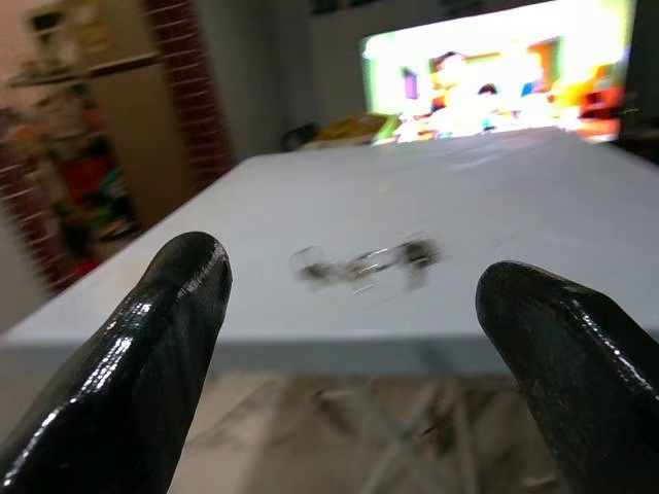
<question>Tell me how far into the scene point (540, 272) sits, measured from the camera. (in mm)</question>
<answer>85 millimetres.</answer>
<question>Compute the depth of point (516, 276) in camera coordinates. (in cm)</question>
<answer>9 centimetres.</answer>
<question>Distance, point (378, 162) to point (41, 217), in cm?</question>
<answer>74 centimetres.</answer>
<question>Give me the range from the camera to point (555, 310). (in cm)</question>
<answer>7 centimetres.</answer>
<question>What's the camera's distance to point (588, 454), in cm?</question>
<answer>7 centimetres.</answer>
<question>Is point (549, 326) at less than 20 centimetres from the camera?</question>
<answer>Yes.</answer>
